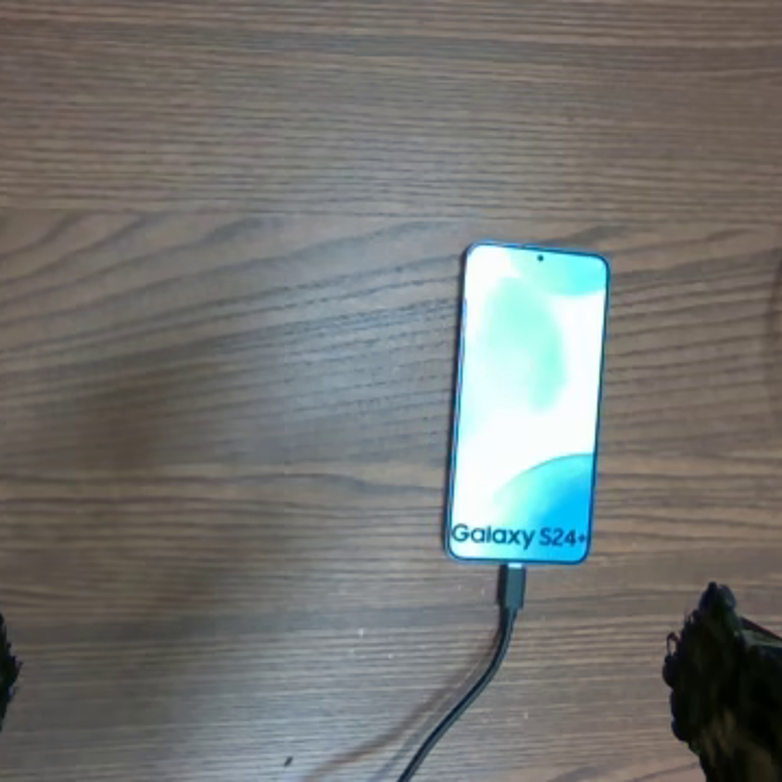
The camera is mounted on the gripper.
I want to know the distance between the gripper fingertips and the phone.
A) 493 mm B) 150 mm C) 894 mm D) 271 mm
D) 271 mm

